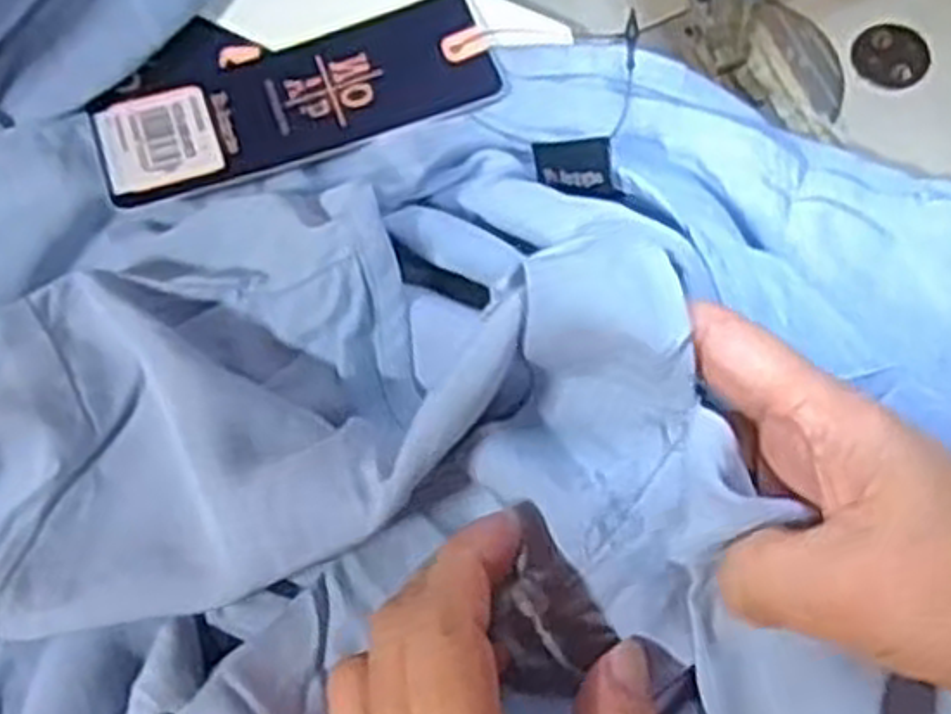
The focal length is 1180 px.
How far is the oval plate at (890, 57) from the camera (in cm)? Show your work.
Edge pixels: (849, 56), (931, 56)
True span ≈ 2.6 cm
Apparent span = 931 - 849 = 82 px
Distance from the camera = focal length · true span / apparent span = 1180 · 2.6 / 82 = 37.4 cm
